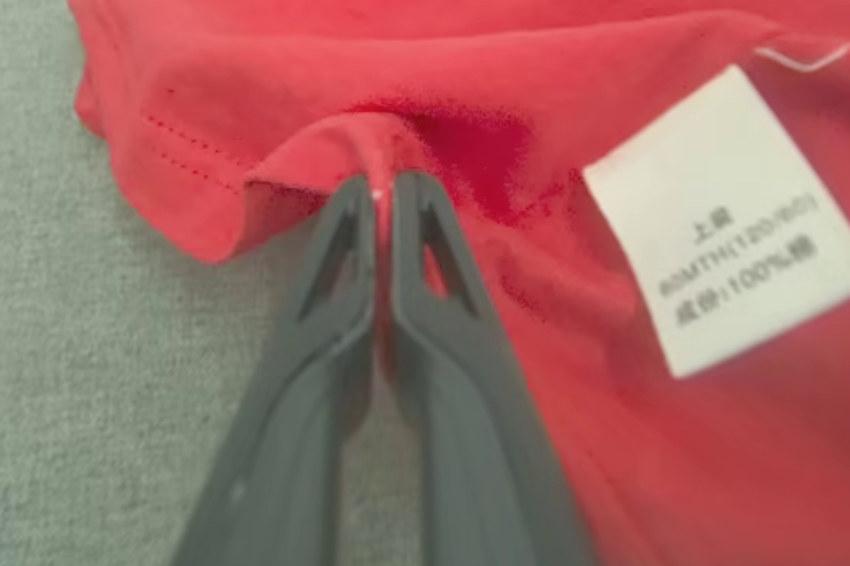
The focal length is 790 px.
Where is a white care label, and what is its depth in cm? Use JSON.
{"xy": [730, 214], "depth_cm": 10.1}
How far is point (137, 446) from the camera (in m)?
0.136
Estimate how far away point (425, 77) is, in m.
0.118
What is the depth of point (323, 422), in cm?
7.0
